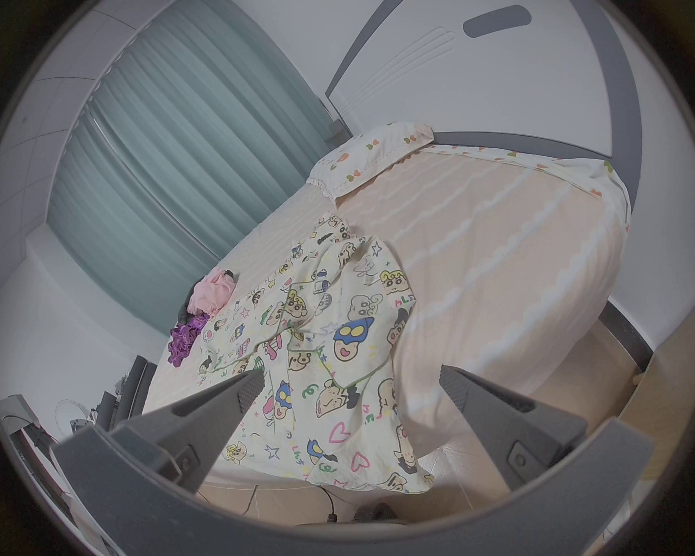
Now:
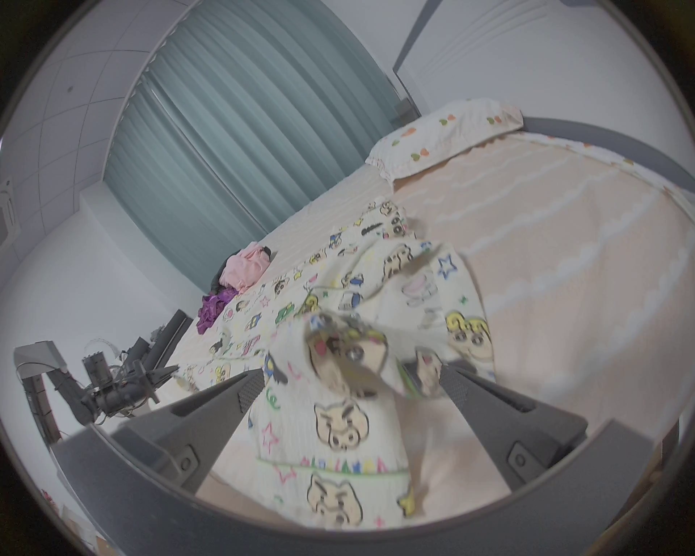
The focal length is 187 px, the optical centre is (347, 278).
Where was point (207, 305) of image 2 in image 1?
[179, 336]
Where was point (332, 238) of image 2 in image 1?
[294, 250]
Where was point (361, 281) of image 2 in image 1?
[325, 273]
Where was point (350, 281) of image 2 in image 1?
[317, 275]
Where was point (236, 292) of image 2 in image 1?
[207, 317]
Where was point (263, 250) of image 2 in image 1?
[226, 273]
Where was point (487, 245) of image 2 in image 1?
[402, 234]
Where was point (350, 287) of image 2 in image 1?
[318, 278]
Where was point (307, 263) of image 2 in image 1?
[277, 273]
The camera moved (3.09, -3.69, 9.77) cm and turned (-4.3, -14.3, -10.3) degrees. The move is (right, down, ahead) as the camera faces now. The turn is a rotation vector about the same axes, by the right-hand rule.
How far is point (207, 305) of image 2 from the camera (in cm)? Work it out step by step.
Same point in image 1: (179, 336)
Lens distortion: too large to triangulate
Depth by eye ~ 67.0 cm
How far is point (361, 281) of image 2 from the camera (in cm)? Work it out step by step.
Same point in image 1: (325, 273)
Lens distortion: small
With the camera's turn undone = (325, 273) rotated by (4.3, 14.3, 10.3) degrees = (374, 259)
Disparity in y = 259 - 281 = -22 px
Pixels from centre = 259 - 278 = -19 px
Depth = (focal length * move down - pixels from centre * move ahead) / disparity = (187 * (-3.69) - (-19) * 9.77) / (-22) = (-690.03 - (-185.63)) / (-22) = -504.4 / (-22) = 22.9 cm
